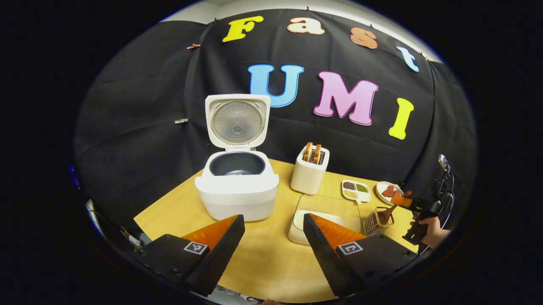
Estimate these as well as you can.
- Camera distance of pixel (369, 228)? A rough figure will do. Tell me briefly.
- 313 mm, roughly.
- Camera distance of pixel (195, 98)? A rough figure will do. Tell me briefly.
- 783 mm, roughly.
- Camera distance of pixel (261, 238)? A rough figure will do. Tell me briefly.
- 346 mm, roughly.
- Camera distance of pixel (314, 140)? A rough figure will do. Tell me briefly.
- 754 mm, roughly.
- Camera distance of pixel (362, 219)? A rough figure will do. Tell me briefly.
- 401 mm, roughly.
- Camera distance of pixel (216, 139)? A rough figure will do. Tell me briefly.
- 516 mm, roughly.
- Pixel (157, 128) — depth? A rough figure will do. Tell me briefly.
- 640 mm from the camera.
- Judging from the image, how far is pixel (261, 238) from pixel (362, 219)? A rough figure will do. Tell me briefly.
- About 405 mm, straight-line.
